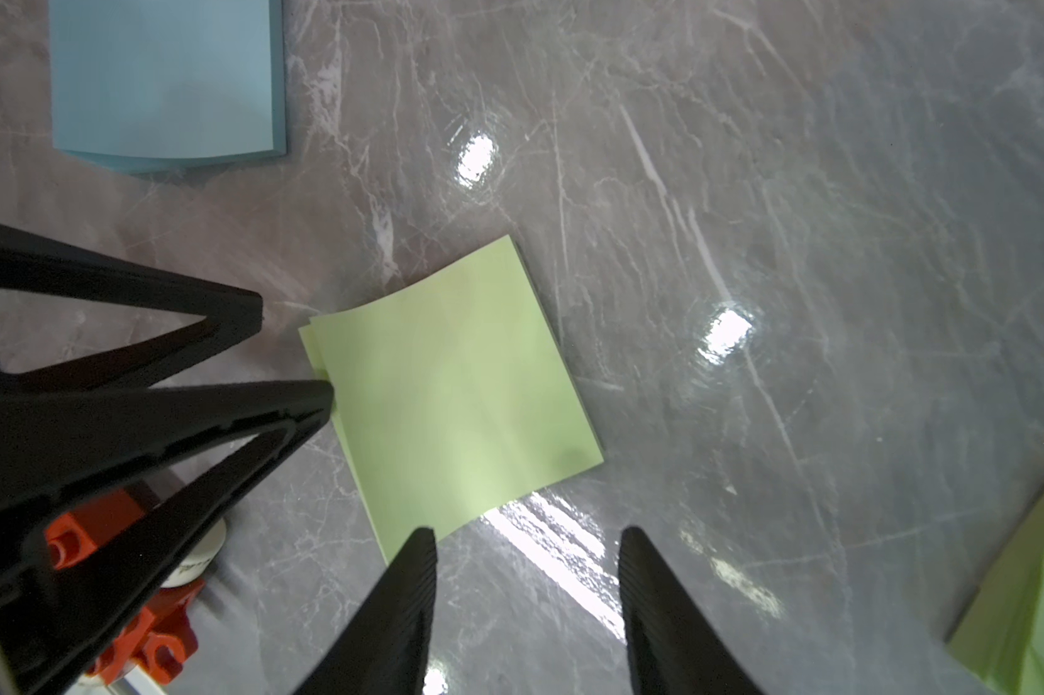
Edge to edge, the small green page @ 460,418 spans 8.4 centimetres.
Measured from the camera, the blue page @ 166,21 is 16.3 centimetres away.
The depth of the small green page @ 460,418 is 14.9 centimetres.
